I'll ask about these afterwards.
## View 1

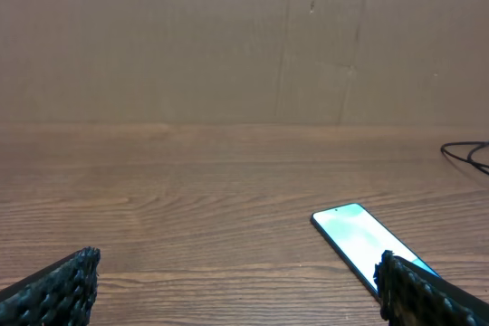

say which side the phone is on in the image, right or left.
right
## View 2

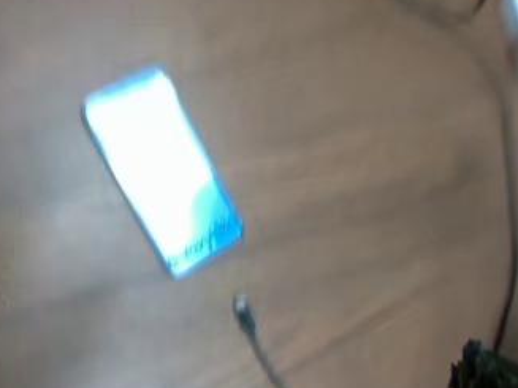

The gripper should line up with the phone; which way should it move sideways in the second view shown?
left
